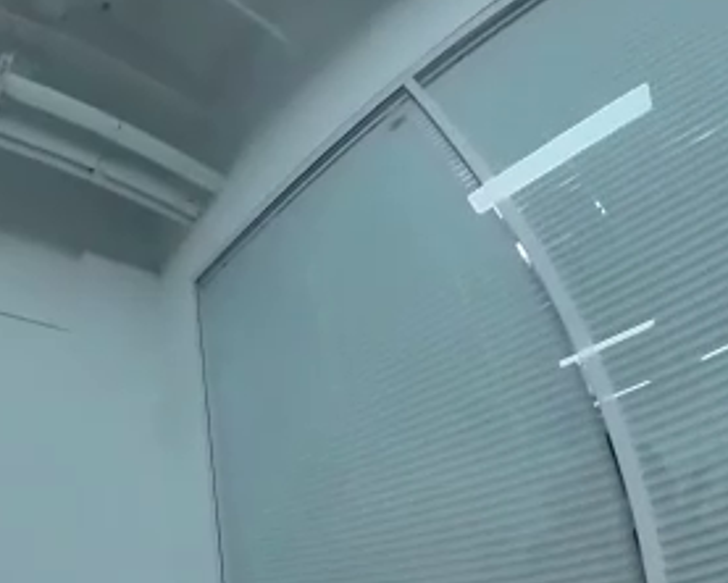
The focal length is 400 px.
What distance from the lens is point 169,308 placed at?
165.8 cm

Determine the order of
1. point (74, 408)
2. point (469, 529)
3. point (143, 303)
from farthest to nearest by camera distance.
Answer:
point (143, 303)
point (74, 408)
point (469, 529)

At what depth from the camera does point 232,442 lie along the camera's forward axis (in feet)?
3.767

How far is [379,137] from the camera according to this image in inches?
51.22

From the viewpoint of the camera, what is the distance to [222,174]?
1.780 metres

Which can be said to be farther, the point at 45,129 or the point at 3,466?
the point at 45,129

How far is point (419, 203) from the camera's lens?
1.119 m

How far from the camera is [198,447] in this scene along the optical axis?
120.7cm

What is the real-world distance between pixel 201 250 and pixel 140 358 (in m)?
0.538

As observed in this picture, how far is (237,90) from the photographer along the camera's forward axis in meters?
2.018

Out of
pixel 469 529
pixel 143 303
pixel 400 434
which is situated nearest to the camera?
pixel 469 529

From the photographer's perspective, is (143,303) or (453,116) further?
(143,303)

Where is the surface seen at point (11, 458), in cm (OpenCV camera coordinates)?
(-101.8, 43.0, 78.4)

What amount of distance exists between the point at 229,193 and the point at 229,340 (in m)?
0.682

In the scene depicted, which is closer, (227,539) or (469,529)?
(469,529)

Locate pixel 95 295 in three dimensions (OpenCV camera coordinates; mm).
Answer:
(-1086, -52, 1445)

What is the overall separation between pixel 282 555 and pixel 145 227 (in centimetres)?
181.5

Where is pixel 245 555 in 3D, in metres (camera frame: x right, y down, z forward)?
(-0.298, 0.746, 0.934)

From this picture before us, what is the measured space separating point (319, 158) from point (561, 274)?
85.7 centimetres

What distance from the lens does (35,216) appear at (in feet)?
4.735

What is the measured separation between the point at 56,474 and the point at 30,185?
1.446 m

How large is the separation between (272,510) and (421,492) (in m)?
0.444

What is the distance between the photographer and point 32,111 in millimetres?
1195
